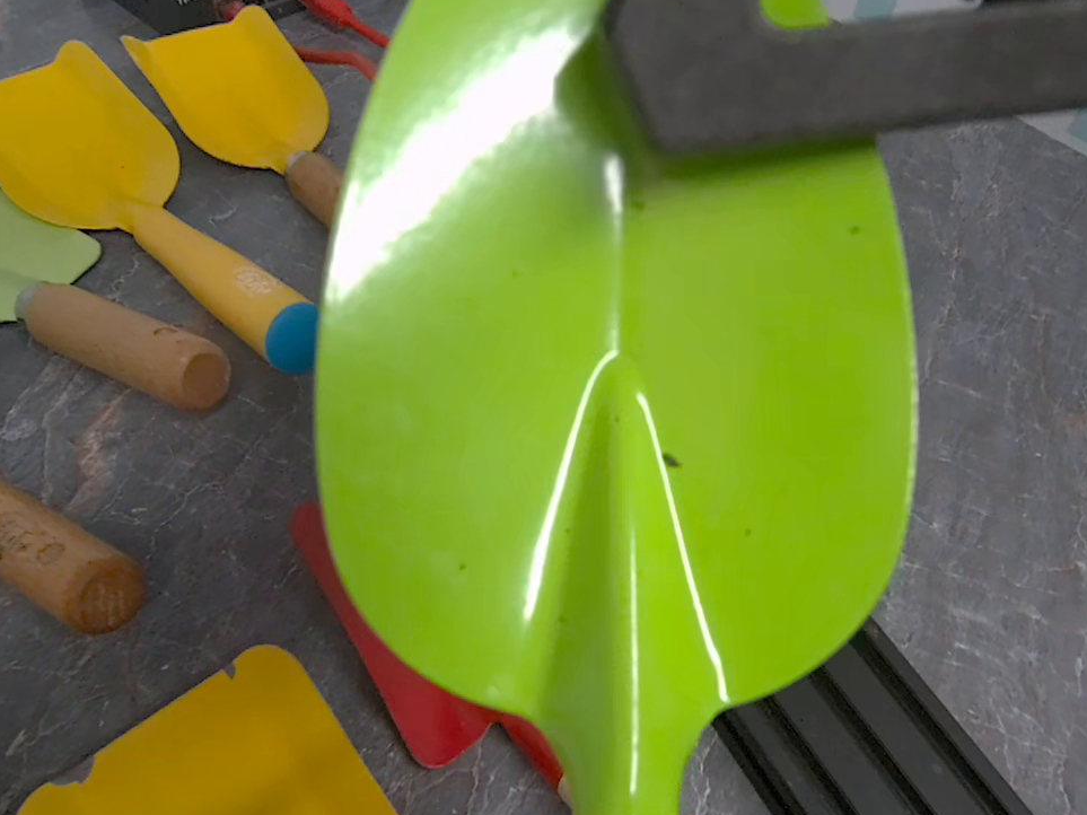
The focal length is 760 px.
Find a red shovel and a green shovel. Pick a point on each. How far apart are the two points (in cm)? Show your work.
Red shovel: at (443, 725), depth ≈ 22.4 cm
Green shovel: at (615, 334), depth ≈ 9.2 cm
Offset across the image ≈ 9.4 cm
Depth offset = 22.4 − 9.2 = 13.2 cm
Straight-line distance = √(offset across the image² + depth offset²) = √(9.4² + 13.2²) = 16.2 cm
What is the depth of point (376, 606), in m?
0.08
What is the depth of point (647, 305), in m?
0.09
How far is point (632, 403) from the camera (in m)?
0.09
